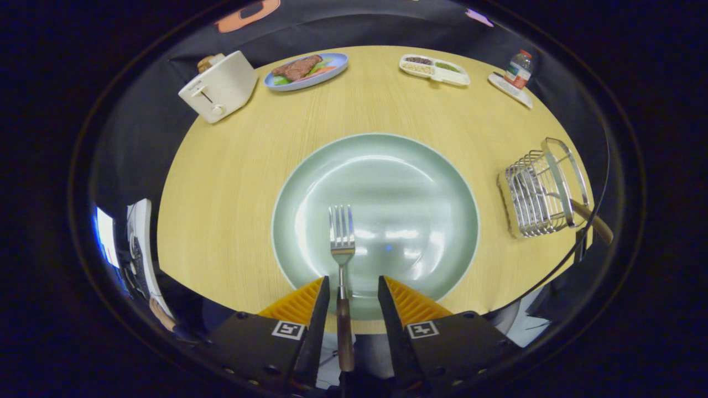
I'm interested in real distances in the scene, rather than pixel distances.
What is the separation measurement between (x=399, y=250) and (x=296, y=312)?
0.377 ft

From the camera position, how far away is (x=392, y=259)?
0.164 m

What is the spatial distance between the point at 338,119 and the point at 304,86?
140 millimetres

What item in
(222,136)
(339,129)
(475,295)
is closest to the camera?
(475,295)

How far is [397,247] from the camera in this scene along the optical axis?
167 millimetres

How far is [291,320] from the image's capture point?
0.074 metres

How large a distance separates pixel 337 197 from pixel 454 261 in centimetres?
14.2

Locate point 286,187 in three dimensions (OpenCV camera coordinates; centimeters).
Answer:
(-7.1, -1.8, 16.5)

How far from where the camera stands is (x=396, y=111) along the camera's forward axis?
227 mm

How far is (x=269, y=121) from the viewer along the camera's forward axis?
0.243 meters

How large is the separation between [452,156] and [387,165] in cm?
9.3

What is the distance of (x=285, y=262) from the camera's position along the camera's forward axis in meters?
0.148

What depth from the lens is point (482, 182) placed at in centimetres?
18.5

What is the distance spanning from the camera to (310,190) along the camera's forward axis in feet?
0.597

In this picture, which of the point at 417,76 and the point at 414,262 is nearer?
the point at 414,262

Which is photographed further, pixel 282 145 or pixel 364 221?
pixel 282 145

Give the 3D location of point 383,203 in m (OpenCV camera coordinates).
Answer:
(0.025, 0.000, 0.179)
